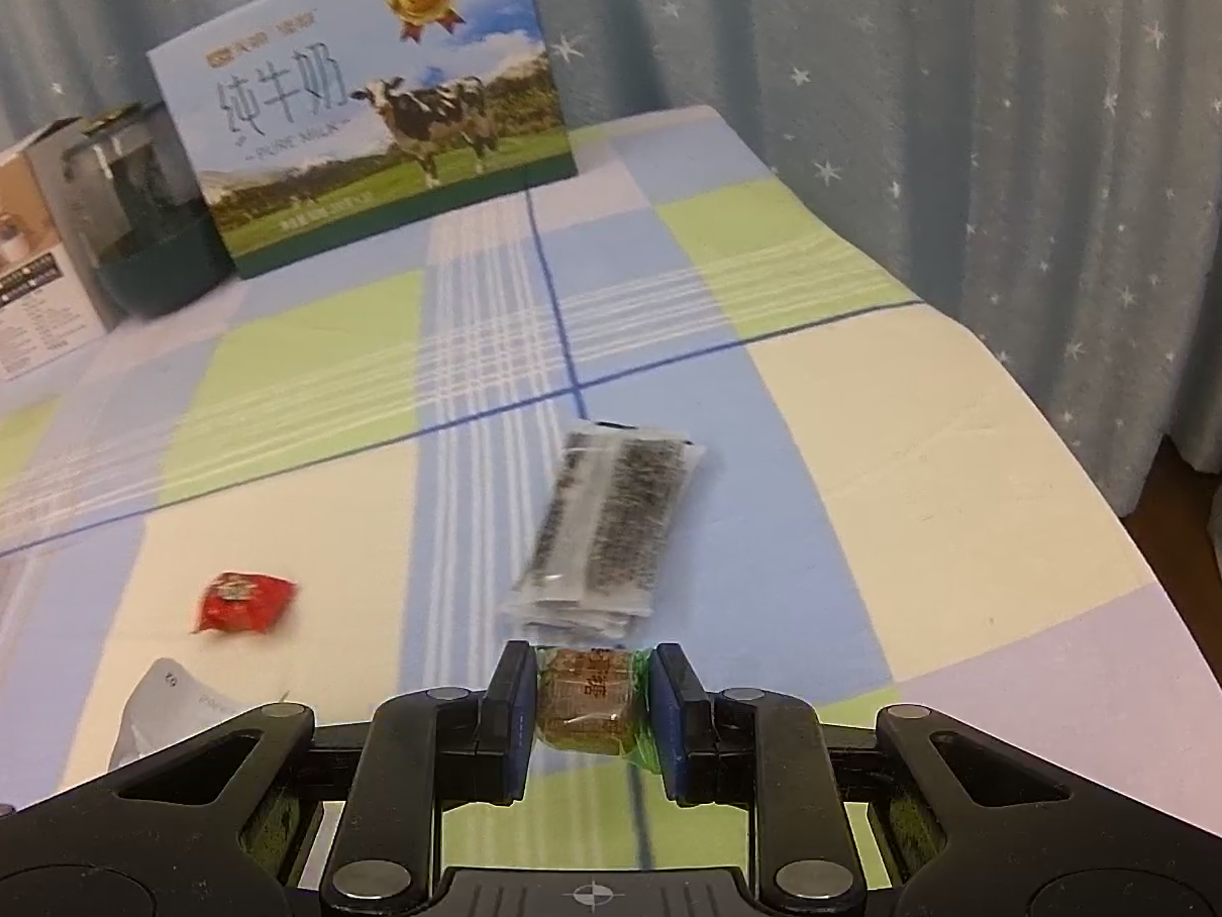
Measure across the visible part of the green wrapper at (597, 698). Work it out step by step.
Actual size ≈ 1.9 cm
Edges: (597, 647), (597, 754)
Apparent size = 754 − 647 = 107 px
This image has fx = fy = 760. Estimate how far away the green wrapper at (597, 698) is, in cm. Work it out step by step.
Distance = focal length × actual size ÷ apparent size = 760 × 1.9 ÷ 107 = 13.5 cm
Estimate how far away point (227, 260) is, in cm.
54.7
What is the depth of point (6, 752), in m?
0.238
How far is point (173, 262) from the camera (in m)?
0.512
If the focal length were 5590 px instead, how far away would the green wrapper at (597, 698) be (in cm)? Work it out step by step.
Distance = focal length × actual size ÷ apparent size = 5590 × 1.9 ÷ 107 = 99.3 cm
